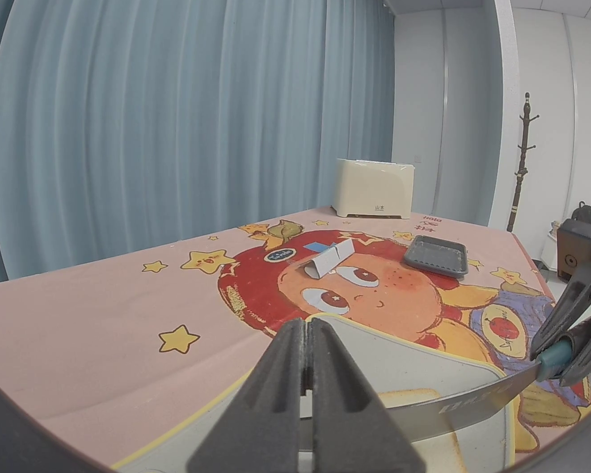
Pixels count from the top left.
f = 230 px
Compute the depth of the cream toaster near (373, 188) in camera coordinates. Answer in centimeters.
61.0 cm.
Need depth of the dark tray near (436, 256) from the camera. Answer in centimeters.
36.5 cm.
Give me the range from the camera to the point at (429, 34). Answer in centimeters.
187.3 cm.
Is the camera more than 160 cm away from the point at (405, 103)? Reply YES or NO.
YES.
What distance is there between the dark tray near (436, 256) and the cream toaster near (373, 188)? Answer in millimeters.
299 mm.
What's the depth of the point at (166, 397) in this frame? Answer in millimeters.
138 mm.
